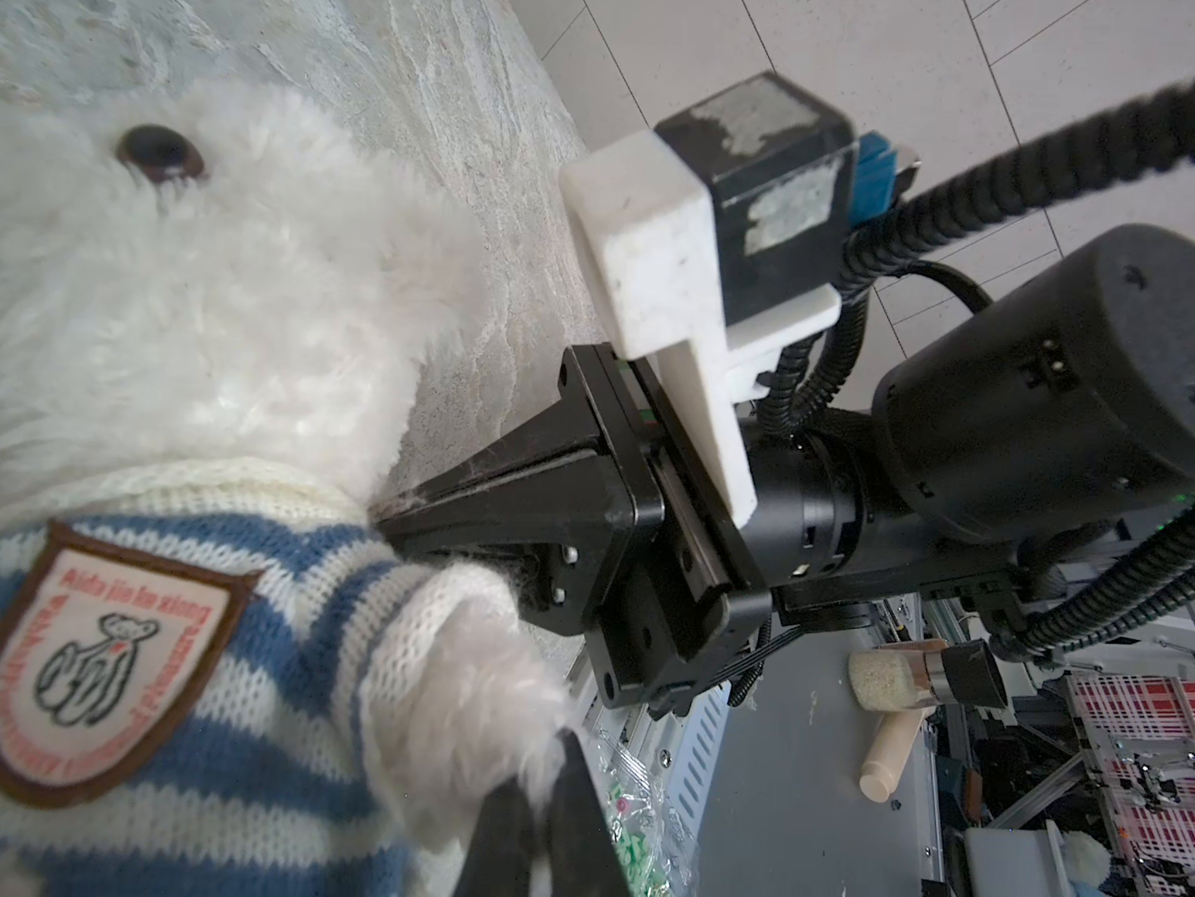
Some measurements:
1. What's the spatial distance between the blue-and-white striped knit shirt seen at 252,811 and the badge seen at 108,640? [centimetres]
roughly 3.5 cm
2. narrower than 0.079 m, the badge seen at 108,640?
yes
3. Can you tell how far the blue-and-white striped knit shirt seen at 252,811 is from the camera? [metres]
Depth: 0.084 m.
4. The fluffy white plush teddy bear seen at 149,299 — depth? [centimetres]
Approximately 10.7 cm.
